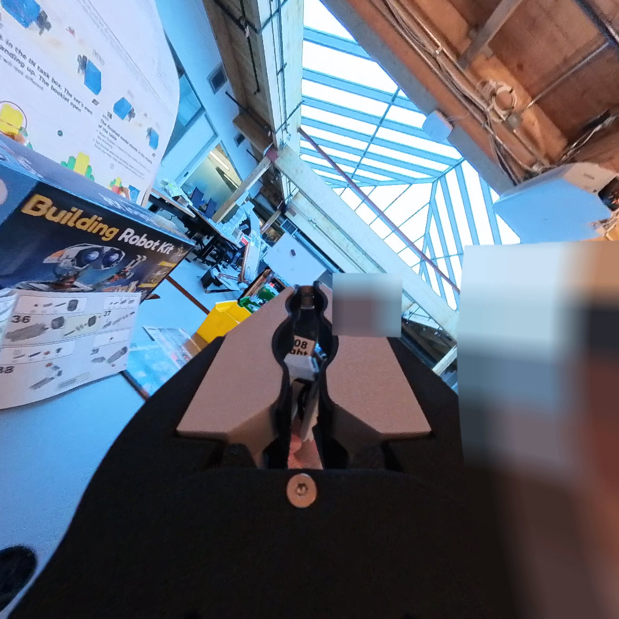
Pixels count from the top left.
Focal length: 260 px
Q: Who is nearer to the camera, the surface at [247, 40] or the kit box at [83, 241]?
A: the kit box at [83, 241]
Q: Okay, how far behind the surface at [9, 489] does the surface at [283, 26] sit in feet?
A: approx. 11.3 feet
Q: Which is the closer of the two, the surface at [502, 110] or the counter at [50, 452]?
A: the counter at [50, 452]
